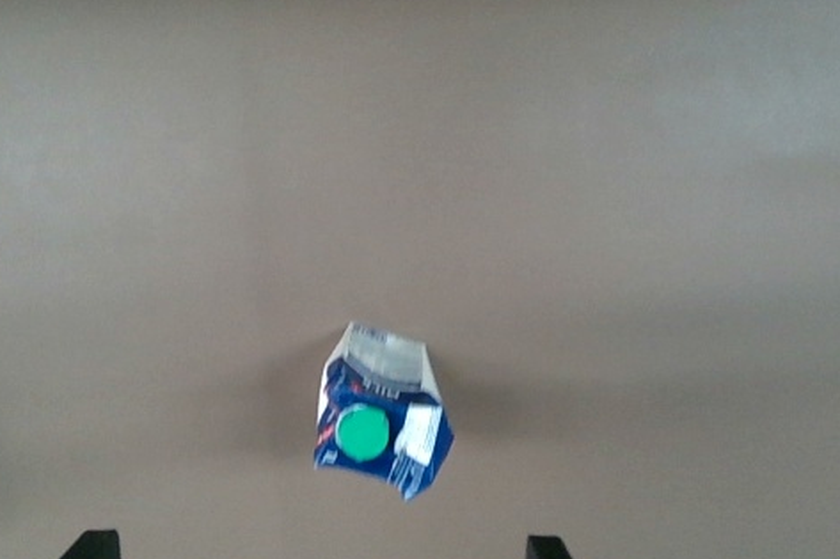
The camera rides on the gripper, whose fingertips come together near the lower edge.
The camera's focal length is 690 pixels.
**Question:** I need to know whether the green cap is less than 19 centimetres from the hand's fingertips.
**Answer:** no

